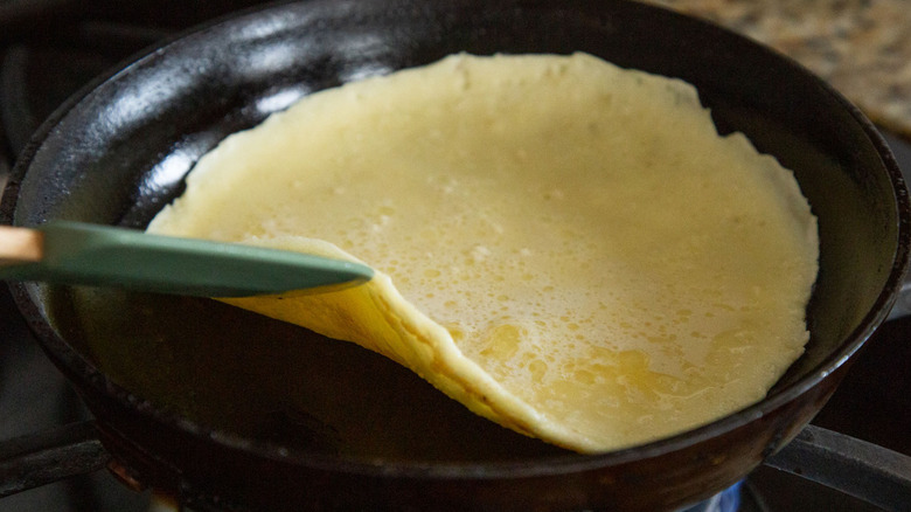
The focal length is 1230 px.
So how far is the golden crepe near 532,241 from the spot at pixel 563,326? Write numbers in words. Four centimetres
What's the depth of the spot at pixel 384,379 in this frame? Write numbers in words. Thirty-three centimetres
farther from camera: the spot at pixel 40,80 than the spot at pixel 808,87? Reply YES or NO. YES
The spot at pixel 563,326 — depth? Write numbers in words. Thirty-four centimetres
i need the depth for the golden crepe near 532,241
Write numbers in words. Thirty-seven centimetres
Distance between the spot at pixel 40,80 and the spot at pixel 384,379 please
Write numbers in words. Twenty-one centimetres
